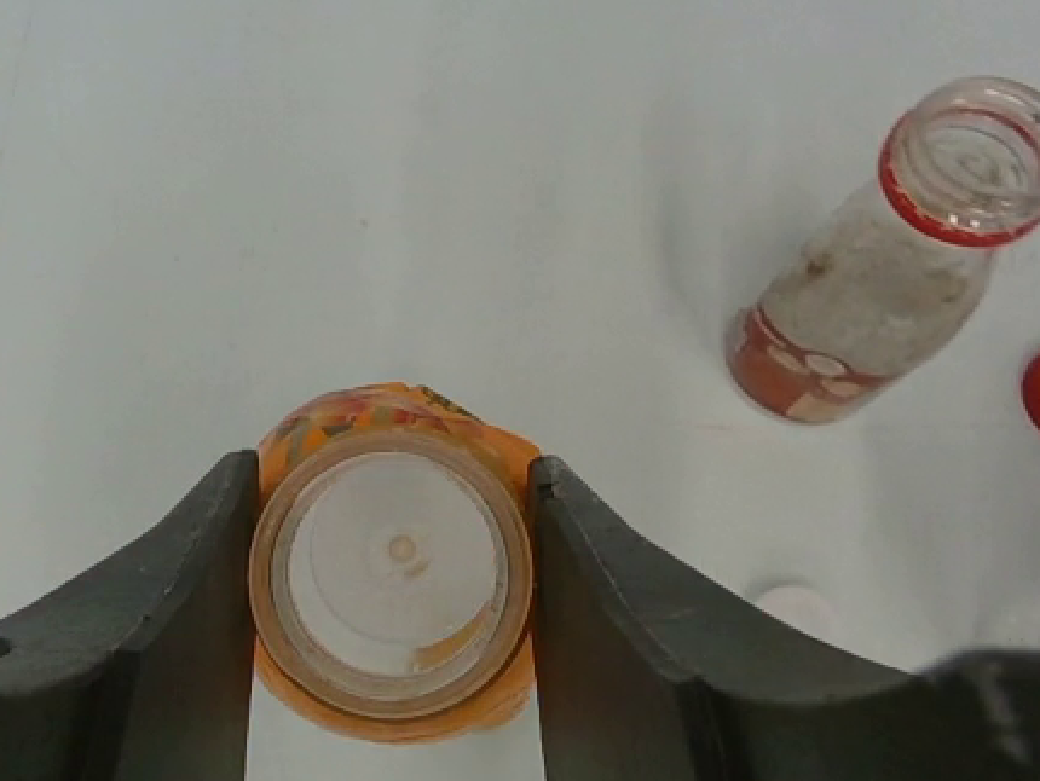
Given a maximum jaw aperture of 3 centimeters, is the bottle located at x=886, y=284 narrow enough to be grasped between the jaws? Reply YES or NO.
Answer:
NO
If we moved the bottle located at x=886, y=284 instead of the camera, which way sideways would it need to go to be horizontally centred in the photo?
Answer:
left
